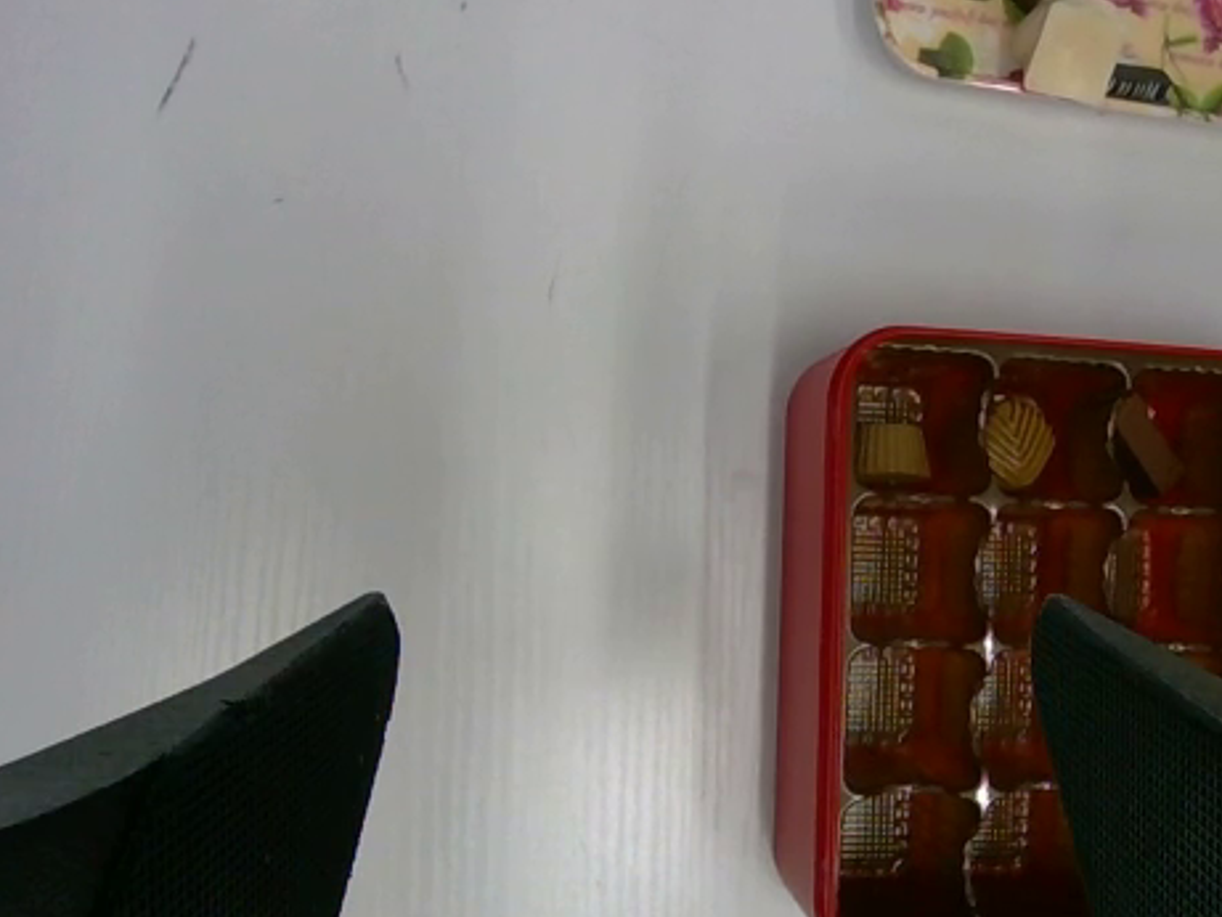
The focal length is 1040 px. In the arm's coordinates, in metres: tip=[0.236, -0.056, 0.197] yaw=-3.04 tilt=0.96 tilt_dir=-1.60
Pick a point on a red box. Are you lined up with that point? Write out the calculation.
Red box: pixel (807, 658)
Going straight down, the gripper lands at: (614, 602)
Error right in the image: about 0.053 m
Error up in the image: about -0.015 m
Image right, in the arm's axes = (cos(yaw), sin(yaw)) = (cos(-3.04), sin(-3.04)) = (-0.995, -0.101)
Image up, in the arm's axes = (-sin(yaw), cos(yaw)) = (0.101, -0.995)
Move = error right * image right + error up * image up = 0.053 * (-0.995, -0.101) + (-0.015) * (0.101, -0.995) = (-0.054, 0.010) m
Goal = tip + move = (0.236, -0.056) + (-0.054, 0.010) = (0.182, -0.046) m
Length of the move = sqrt((-0.054)^2 + 0.010^2) = 0.055 m
Lined up (within 0.02 m)? 0.055 >= 0.02, so no
